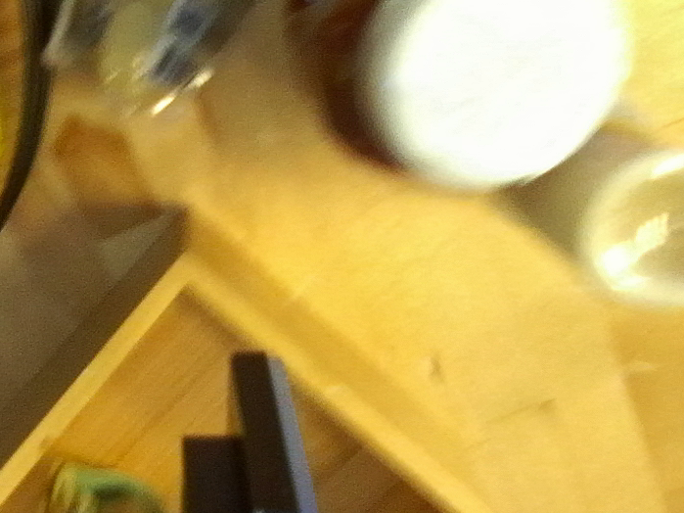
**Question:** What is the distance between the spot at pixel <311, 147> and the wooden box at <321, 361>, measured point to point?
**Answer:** 8.4 centimeters

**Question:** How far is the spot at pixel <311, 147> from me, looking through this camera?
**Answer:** 38.7 centimeters

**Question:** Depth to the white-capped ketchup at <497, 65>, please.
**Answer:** 23.5 centimeters

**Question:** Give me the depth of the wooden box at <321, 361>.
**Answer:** 35.2 centimeters

